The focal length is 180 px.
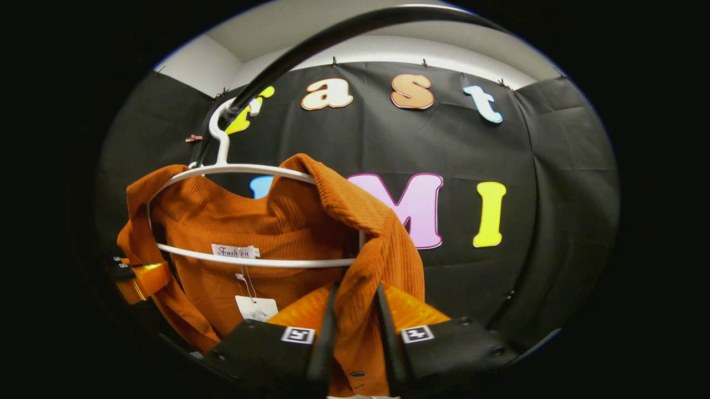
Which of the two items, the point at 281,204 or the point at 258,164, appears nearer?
the point at 281,204

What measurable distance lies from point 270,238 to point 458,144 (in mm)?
735

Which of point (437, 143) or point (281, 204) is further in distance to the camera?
point (437, 143)

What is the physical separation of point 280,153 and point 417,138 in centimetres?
54.2

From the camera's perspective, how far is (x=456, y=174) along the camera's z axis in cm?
58.4

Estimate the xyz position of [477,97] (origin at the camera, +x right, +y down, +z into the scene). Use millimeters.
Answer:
(628, -627, 589)

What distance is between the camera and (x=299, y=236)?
0.16 m

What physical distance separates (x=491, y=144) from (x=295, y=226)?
33.42 inches

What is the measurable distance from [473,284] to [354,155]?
756mm

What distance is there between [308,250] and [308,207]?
0.04 metres

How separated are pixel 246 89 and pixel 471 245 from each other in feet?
2.50

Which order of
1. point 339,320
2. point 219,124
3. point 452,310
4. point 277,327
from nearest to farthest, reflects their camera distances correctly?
1. point 277,327
2. point 339,320
3. point 219,124
4. point 452,310

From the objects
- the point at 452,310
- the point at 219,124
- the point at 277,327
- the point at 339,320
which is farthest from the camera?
the point at 452,310

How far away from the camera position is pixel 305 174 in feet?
0.47

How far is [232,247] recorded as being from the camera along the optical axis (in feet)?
0.46

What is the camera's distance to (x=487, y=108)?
58.0 cm

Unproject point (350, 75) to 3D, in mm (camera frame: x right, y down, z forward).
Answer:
(-29, -721, 661)

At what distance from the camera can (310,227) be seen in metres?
0.16

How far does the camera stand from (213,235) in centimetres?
13.9

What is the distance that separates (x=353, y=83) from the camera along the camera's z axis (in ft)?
2.14

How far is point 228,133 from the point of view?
2.172 feet

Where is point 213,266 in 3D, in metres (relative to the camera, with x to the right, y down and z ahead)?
(-0.151, 0.074, 0.131)

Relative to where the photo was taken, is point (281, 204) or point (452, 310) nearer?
point (281, 204)
